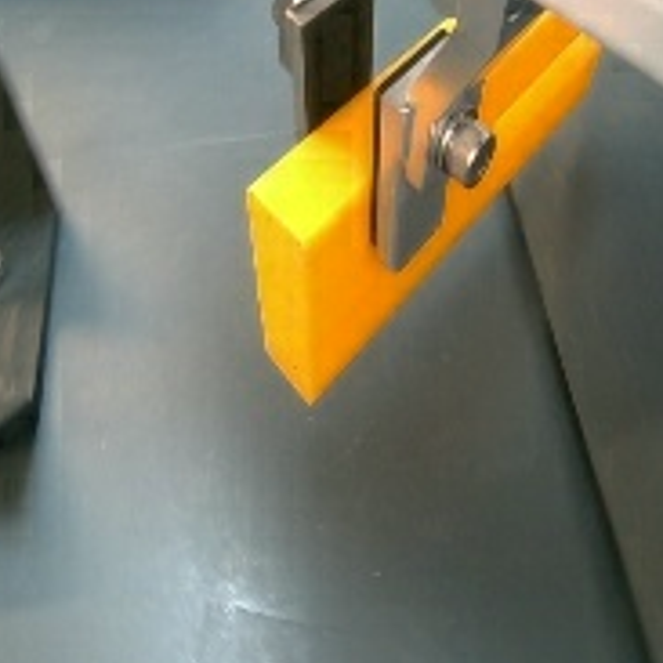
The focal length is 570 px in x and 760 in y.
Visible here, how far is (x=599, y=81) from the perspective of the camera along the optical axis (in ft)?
0.770

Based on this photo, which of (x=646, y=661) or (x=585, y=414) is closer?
(x=646, y=661)

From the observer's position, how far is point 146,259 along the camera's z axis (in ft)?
0.820

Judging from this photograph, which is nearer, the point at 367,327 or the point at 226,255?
the point at 367,327

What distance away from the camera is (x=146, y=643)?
0.189 meters

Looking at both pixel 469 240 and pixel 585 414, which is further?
pixel 469 240

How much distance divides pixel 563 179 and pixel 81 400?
0.210 metres

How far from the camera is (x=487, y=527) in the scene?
0.676 ft

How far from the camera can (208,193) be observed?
10.43 inches

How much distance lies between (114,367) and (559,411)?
17.9 cm

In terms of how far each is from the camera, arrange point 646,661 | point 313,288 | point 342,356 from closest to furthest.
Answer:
1. point 313,288
2. point 342,356
3. point 646,661

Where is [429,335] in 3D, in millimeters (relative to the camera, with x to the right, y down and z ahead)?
(41, 1, 237)

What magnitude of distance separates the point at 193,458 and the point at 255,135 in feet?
0.422

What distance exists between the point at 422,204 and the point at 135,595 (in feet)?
0.457

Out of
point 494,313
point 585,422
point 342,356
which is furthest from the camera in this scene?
point 494,313

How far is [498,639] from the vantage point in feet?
0.627

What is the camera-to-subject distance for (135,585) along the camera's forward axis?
19.6 cm

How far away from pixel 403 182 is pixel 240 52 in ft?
0.687

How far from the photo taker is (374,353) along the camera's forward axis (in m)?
0.234

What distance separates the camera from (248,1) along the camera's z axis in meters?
0.323

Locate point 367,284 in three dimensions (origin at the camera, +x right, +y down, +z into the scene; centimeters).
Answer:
(1.0, -1.0, 15.6)

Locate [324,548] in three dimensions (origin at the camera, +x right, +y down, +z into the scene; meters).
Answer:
(-0.003, 0.058, 0.202)

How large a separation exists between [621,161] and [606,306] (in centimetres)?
4.5
